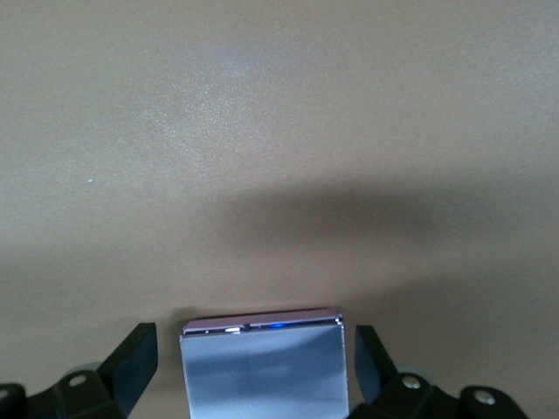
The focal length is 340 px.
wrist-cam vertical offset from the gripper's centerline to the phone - down 8 mm
